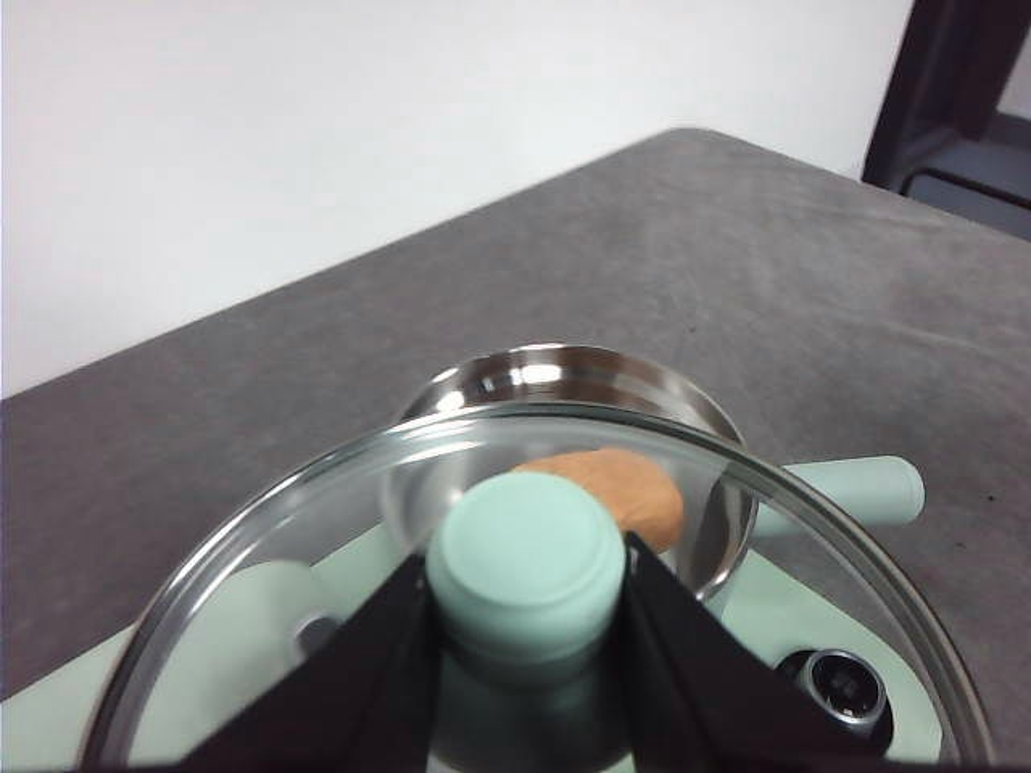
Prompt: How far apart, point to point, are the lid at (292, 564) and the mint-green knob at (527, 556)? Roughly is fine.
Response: 82 millimeters

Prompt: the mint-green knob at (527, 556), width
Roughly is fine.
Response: 27 millimeters

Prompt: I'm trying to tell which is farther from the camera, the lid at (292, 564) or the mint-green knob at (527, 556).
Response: The lid

